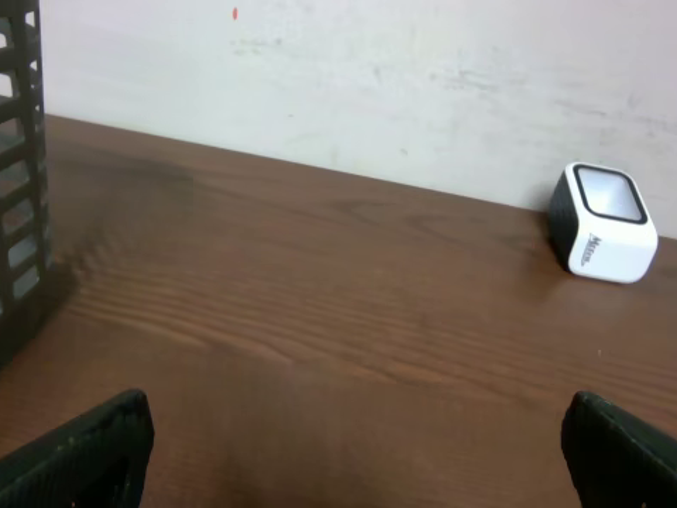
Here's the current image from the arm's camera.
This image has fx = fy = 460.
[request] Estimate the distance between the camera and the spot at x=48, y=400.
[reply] About 27.0cm from the camera.
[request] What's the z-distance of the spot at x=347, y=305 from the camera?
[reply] Estimated at 38.2cm.
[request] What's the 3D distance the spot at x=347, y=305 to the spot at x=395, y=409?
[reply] I'd say 10.6cm.
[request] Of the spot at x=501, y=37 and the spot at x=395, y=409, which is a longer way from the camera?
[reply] It's the spot at x=501, y=37.
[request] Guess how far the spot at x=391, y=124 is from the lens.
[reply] Its depth is about 57.5cm.
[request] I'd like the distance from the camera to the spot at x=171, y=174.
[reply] 52.9cm.
